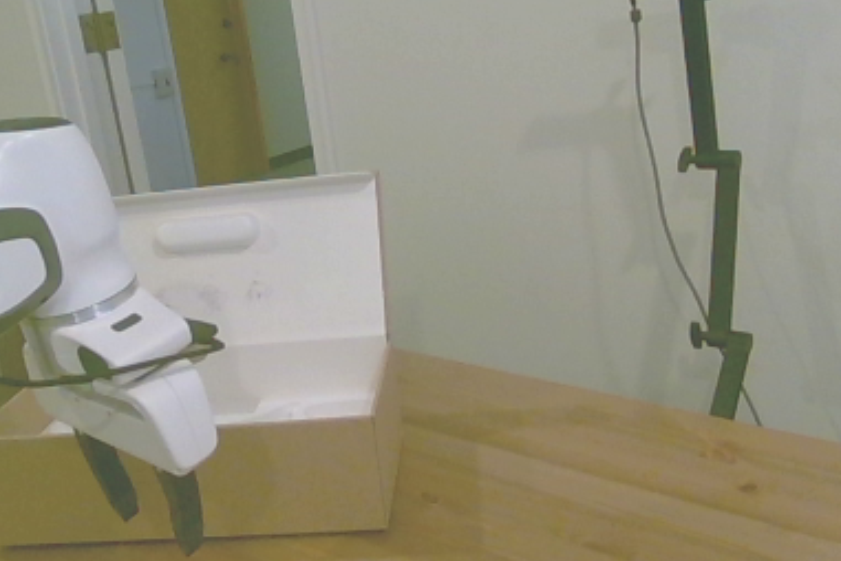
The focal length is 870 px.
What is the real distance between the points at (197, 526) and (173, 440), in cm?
11.9
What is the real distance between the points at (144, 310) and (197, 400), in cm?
7.5
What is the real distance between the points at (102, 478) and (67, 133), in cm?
29.9
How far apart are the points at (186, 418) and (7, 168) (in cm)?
20.3
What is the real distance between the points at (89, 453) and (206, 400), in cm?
16.8
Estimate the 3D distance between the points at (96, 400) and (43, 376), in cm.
7.9
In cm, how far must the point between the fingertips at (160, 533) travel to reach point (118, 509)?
4.4
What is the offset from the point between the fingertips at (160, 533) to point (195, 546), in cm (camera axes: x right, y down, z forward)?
3.5, -0.2, -3.3
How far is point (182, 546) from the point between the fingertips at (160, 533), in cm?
5.3
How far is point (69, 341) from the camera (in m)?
0.59
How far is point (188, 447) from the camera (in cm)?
59.8
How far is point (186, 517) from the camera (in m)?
0.66
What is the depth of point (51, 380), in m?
0.69
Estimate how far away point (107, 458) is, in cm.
71.1
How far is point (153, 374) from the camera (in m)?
0.59
